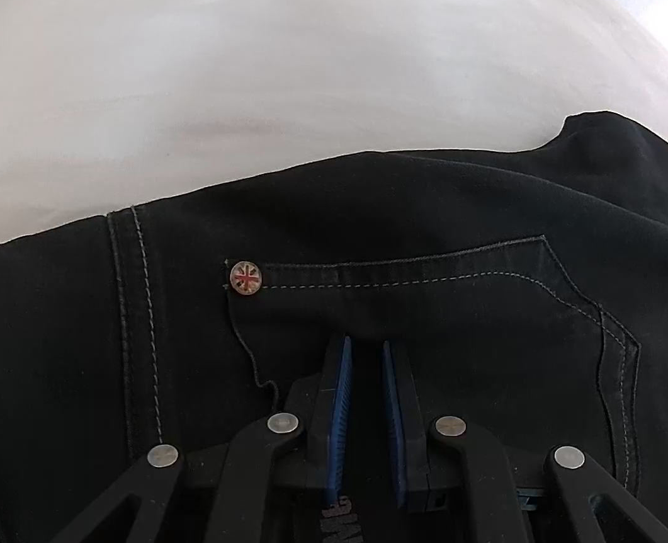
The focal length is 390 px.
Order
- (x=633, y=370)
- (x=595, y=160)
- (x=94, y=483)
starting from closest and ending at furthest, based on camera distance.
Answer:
1. (x=94, y=483)
2. (x=633, y=370)
3. (x=595, y=160)

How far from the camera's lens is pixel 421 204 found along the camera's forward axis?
130mm

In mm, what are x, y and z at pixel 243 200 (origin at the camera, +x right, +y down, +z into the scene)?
(-30, -23, 124)

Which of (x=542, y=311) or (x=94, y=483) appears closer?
(x=94, y=483)

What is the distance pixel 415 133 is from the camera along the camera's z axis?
18.4 cm

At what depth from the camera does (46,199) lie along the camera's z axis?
0.422 ft

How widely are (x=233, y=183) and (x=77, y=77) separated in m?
0.132

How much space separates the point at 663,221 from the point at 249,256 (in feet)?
0.691

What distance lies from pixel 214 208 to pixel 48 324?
0.218 ft

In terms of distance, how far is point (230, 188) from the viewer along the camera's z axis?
0.412 ft

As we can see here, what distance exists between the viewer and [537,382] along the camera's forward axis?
0.385 feet

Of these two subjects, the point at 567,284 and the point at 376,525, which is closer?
the point at 376,525

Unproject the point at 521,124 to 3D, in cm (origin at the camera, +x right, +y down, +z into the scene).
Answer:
(11.4, -9.1, 20.8)

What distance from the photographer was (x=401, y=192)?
0.130m

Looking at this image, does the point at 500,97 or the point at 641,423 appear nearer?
the point at 641,423

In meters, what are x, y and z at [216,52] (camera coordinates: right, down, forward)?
(-0.067, -0.119, 0.184)

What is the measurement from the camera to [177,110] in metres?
0.161

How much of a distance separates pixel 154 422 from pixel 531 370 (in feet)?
0.394

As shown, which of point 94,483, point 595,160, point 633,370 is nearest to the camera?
point 94,483

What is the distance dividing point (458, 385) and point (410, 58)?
0.647ft

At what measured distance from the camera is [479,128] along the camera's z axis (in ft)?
0.646

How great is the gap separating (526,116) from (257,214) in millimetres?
190

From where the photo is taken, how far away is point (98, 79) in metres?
0.160
